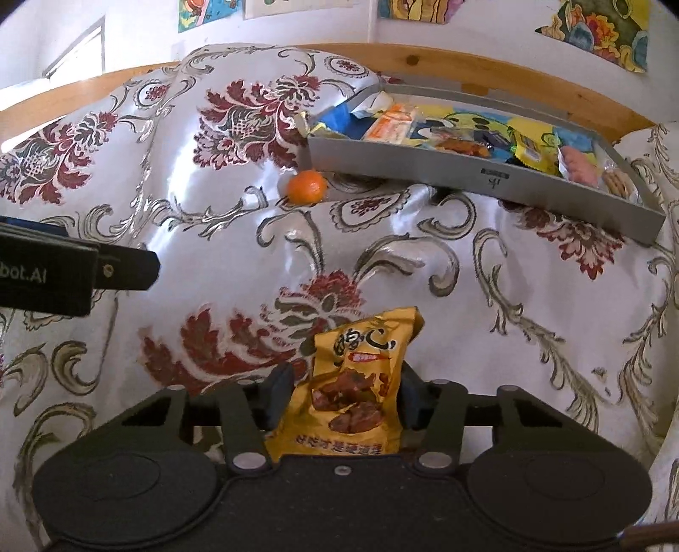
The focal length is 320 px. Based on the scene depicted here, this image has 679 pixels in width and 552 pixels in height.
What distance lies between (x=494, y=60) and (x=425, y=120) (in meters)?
0.190

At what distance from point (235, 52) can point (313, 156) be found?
0.277 meters

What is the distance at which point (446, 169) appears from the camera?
0.240 meters

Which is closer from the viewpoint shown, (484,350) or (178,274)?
(484,350)

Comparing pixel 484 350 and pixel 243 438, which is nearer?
pixel 243 438

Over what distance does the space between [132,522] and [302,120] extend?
0.297 m

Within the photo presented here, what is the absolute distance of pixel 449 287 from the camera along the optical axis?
0.681 ft

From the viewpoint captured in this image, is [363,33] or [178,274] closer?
[178,274]

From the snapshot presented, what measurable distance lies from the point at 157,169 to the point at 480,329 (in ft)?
0.985

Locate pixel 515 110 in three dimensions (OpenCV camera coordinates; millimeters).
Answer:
(259, -273, 367)

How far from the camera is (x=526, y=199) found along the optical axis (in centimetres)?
23.0

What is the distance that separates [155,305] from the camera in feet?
0.576

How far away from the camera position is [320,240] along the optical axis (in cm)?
23.3

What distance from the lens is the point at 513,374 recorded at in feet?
0.528

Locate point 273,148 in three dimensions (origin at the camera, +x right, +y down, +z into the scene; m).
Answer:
(-0.075, -0.153, 0.308)

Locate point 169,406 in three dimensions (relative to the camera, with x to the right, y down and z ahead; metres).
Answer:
(-0.049, 0.032, 0.076)

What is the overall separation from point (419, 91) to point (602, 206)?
0.328 metres

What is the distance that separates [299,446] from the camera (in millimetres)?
111

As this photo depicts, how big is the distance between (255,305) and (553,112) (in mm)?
522

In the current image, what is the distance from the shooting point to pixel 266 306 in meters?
0.206

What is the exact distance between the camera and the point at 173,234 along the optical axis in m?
0.227

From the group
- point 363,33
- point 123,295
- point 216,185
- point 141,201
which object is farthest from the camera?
point 363,33

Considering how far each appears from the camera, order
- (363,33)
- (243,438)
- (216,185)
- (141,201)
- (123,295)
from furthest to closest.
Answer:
1. (363,33)
2. (216,185)
3. (141,201)
4. (123,295)
5. (243,438)
